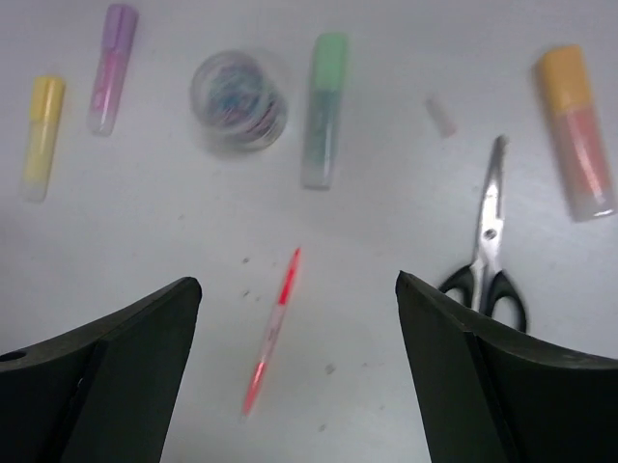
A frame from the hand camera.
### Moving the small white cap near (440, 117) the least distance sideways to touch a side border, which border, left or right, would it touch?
right

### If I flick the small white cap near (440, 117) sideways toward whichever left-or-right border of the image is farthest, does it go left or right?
left

